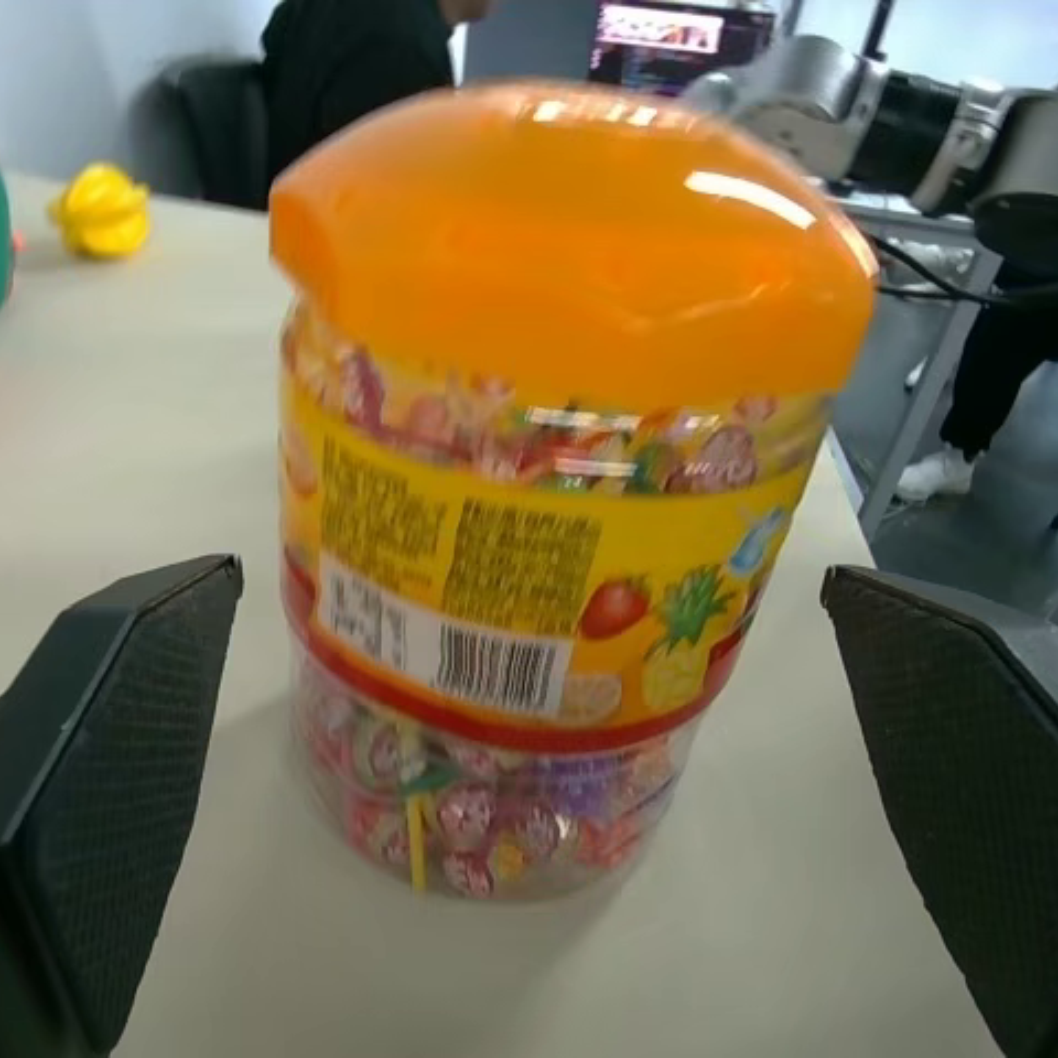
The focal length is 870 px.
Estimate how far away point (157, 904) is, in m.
0.07
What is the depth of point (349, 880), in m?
0.20
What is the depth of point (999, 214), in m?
0.41
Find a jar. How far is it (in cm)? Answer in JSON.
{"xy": [580, 318], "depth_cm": 11.7}
